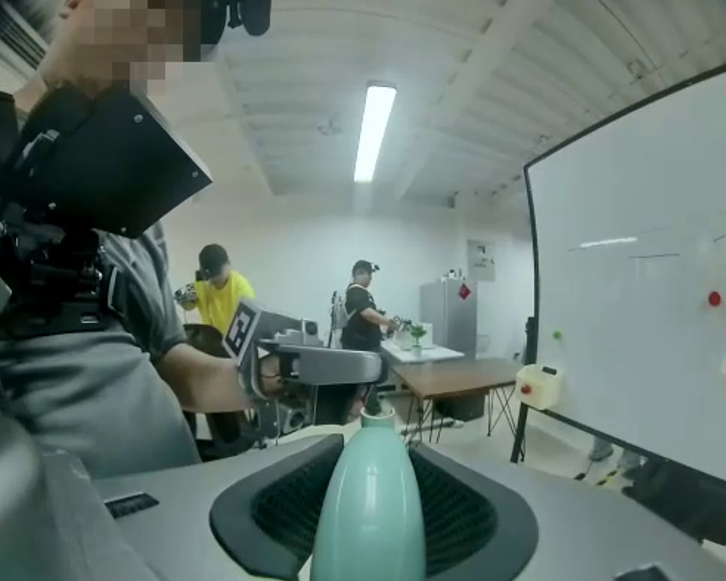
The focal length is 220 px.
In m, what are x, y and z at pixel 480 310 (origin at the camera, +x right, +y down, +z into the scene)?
(1.864, 0.282, 3.266)

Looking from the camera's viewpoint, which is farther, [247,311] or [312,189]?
[312,189]

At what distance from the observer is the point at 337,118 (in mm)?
2045

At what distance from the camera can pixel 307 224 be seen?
317.3cm

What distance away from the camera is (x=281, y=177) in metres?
3.063

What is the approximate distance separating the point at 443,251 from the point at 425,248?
0.977 feet

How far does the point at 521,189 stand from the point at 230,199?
4295mm

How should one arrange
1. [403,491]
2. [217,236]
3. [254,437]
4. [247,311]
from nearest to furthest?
[403,491], [247,311], [254,437], [217,236]

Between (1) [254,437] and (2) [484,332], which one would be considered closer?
(1) [254,437]

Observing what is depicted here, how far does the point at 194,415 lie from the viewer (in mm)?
999

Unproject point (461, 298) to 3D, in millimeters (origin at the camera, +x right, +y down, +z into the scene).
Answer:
(1247, 83, 2687)

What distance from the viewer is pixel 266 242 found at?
10.119 ft

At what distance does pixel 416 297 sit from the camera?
3217 millimetres

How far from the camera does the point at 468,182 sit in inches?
121.77

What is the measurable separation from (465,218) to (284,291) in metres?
3.006

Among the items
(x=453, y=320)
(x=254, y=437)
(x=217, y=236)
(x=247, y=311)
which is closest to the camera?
(x=247, y=311)

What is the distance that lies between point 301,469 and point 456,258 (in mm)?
3669

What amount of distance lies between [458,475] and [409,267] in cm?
329.1

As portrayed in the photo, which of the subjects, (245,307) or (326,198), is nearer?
(245,307)

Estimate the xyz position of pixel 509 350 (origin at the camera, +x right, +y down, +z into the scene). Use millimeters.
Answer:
(2541, 977, 3297)

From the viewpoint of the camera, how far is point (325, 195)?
10.666 ft

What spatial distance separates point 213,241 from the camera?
2.993m

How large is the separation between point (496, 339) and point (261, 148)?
4.328 m
